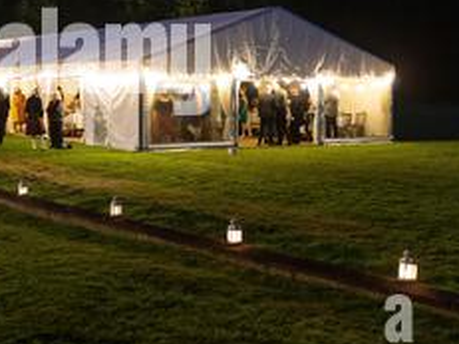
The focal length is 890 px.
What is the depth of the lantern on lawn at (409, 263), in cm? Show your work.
Endpoints: (409, 250), (406, 282)
True size ≈ 25.8 cm
Apparent size = sqrt((409 - 406)^2 + (282 - 250)^2) = 32 px
Distance from the camera = focal length * true size / apparent size = 890 * 25.8 / 32 = 717.6 cm
